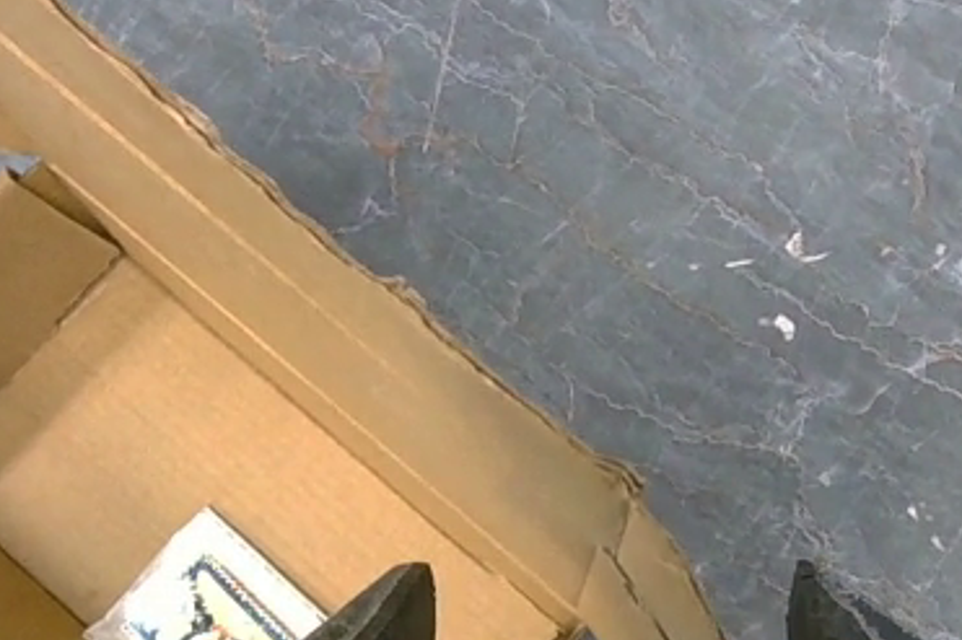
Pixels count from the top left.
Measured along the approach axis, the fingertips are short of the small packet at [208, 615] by 3 inches.
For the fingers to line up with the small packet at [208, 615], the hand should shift 4 inches left.
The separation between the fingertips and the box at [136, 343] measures 8 inches.
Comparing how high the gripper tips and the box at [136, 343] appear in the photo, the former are lower.
